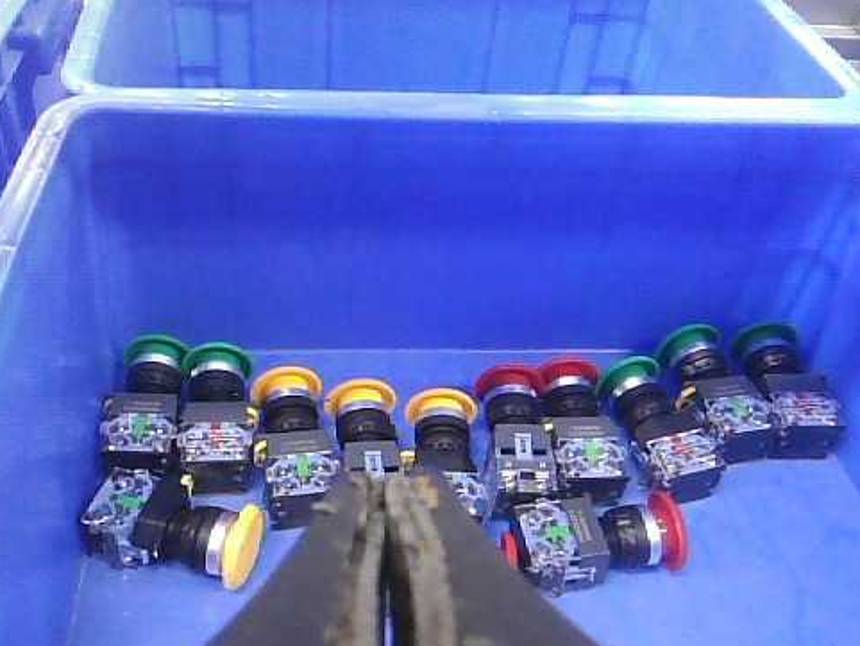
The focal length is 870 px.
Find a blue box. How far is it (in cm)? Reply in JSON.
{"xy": [220, 20], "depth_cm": 71.0}
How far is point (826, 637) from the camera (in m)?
0.404
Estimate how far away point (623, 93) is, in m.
0.771
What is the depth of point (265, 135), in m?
0.423
